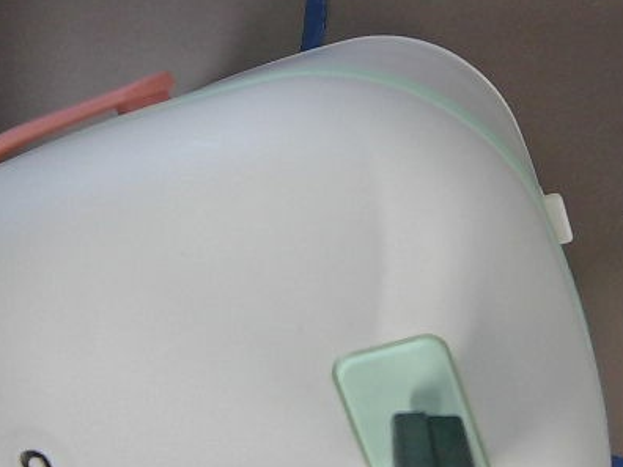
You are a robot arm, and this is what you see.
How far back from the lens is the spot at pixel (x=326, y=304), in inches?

The depth is 6.1 in.

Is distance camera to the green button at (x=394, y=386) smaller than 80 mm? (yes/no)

no

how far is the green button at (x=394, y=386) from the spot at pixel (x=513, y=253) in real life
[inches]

1.5 in or so.

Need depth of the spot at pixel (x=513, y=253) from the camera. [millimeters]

Depth: 154 mm.

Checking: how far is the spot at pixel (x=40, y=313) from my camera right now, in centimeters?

Maybe 17.0 cm.

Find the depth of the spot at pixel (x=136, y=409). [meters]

Depth: 0.173 m.

